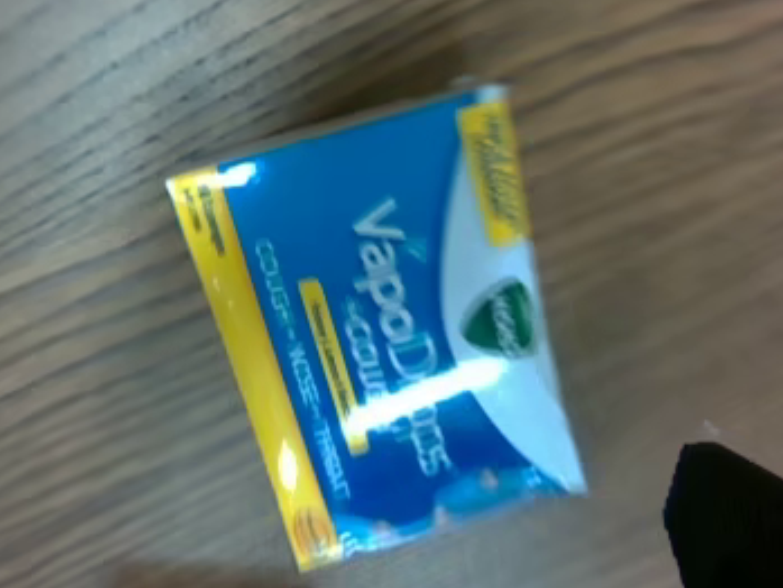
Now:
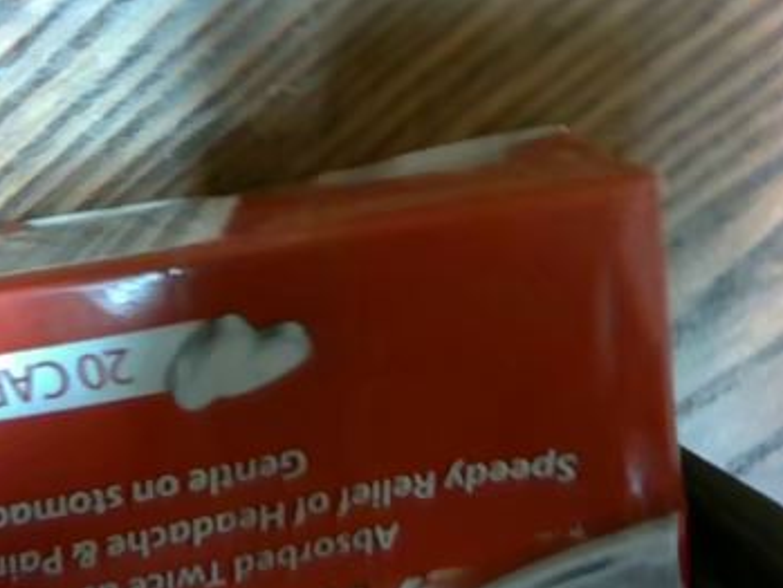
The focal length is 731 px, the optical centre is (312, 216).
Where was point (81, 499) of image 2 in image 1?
out of view
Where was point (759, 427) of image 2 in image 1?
out of view
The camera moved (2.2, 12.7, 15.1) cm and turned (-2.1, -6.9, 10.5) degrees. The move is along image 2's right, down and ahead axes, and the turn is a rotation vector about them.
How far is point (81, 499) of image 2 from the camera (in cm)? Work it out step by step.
In image 1: out of view, so can't triangulate
Depth ≈ 6.0 cm
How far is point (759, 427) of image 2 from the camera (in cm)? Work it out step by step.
In image 1: out of view, so can't triangulate
Depth ≈ 9.6 cm
